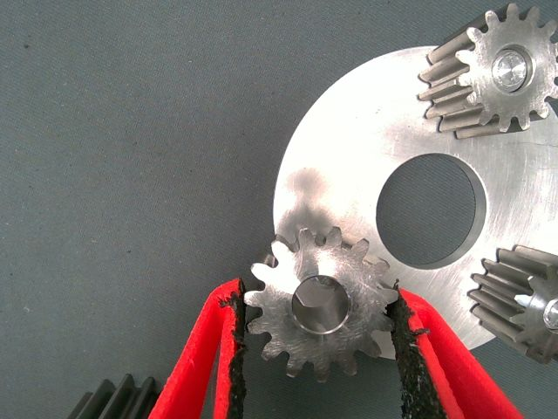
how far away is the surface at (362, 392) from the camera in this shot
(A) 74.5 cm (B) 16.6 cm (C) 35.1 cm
(B)

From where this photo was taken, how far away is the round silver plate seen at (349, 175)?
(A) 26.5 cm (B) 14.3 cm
(B)

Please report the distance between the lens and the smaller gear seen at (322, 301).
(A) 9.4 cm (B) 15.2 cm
(A)

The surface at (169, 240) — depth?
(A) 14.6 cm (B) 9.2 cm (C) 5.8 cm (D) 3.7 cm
(A)

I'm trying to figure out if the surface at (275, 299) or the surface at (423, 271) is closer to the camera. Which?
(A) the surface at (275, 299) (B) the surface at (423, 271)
(A)

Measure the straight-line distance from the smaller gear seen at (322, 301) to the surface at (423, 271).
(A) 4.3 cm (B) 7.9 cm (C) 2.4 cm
(B)

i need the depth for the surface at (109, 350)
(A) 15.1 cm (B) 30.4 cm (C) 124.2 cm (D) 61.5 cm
(A)

